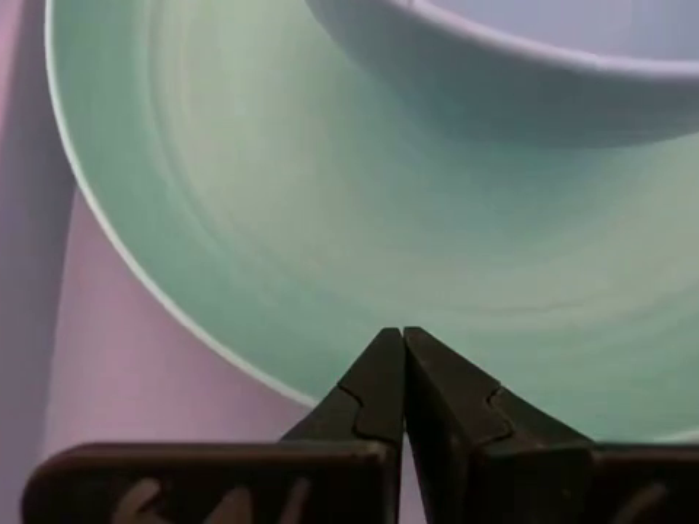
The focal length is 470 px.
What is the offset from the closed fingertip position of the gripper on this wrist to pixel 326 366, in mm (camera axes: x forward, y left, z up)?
(8, 17, -7)

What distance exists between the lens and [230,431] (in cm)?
13.6

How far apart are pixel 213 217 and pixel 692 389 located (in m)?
0.133

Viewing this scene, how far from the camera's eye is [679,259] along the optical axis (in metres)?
0.134

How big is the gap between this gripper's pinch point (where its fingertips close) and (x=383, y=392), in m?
0.038

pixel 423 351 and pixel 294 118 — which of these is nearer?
pixel 423 351

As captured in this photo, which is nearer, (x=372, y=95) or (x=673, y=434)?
(x=673, y=434)

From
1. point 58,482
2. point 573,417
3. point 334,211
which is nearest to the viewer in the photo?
point 58,482

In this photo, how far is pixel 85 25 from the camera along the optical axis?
0.124m

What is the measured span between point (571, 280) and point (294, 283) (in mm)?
80

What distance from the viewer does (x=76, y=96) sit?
0.375ft

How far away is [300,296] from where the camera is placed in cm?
12.8

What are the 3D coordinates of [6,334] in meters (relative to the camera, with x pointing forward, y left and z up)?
(0.127, 0.093, -0.020)

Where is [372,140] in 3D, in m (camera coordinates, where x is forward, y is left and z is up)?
(0.142, -0.007, 0.037)

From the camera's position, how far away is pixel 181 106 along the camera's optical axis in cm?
13.6

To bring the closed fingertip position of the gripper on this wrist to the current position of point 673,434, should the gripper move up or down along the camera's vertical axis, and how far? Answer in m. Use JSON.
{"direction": "down", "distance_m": 0.020}

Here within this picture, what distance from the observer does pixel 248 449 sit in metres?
0.035

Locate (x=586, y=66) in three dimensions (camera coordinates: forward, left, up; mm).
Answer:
(69, -35, 29)

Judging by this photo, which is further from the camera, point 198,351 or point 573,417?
point 198,351

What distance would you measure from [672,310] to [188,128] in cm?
14.7

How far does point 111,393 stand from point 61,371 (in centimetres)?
1.8

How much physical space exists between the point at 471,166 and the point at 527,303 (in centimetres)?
4.4

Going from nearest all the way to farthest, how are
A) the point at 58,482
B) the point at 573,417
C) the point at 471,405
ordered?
1. the point at 58,482
2. the point at 471,405
3. the point at 573,417

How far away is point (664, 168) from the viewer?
139 mm

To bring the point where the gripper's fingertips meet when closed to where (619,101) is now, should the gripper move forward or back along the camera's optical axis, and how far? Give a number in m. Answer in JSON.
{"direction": "back", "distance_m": 0.034}

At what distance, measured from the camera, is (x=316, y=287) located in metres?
0.130

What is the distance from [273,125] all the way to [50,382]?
104 mm
